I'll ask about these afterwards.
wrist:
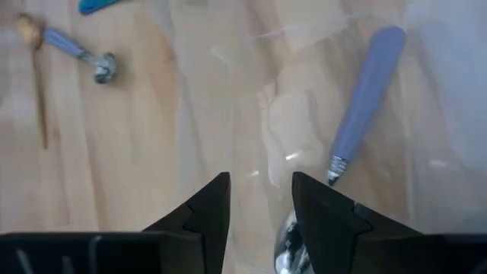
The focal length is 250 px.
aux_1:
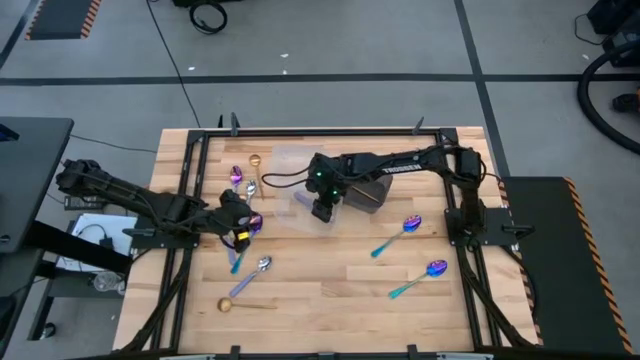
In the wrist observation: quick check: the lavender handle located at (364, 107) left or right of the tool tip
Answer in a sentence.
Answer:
Horizontally, the lavender handle located at (364, 107) is offset from the gripper to the right.
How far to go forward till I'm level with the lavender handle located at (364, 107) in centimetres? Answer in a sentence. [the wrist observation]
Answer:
Measured along the approach axis, the fingertips are short of the lavender handle located at (364, 107) by 5.0 cm.
